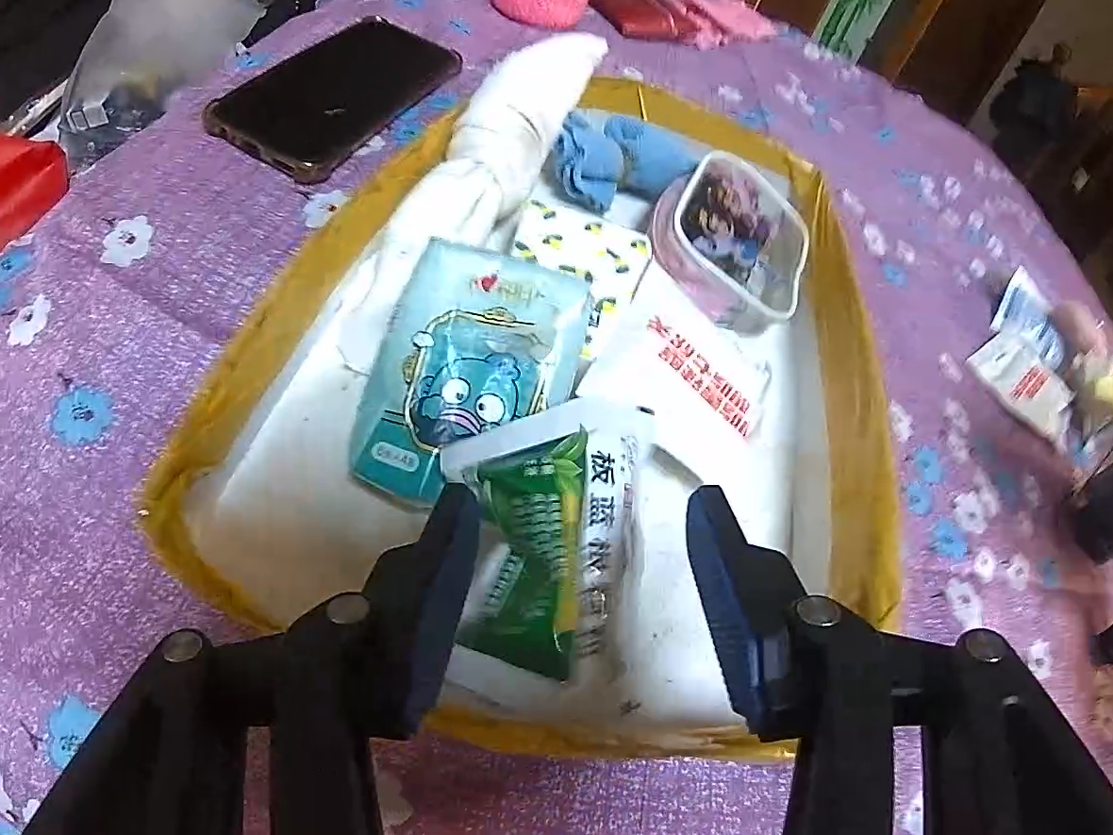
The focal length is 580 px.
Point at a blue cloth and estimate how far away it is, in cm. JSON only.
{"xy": [613, 155], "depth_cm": 26.1}
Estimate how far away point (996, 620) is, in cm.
19.1
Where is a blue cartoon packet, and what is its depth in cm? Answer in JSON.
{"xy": [473, 379], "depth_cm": 15.7}
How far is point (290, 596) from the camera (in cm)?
13.0
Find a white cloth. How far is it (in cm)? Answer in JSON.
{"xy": [511, 131], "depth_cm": 23.0}
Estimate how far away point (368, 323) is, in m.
0.183
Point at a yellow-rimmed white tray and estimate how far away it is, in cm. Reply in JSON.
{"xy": [858, 451], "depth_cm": 17.9}
